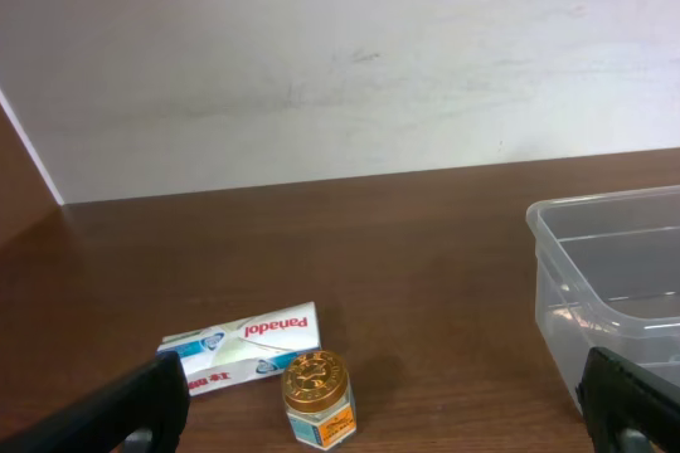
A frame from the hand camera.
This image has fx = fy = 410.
Q: How far does the hand need to go straight ahead to be even with the small gold-lidded jar seen at (x=317, y=395)? No need to be exact. Spell it out.
A: ten centimetres
Q: left or right for the small gold-lidded jar seen at (x=317, y=395)
A: left
Q: From the end effector's own viewpoint, up or down to point at the small gold-lidded jar seen at (x=317, y=395)?
A: down
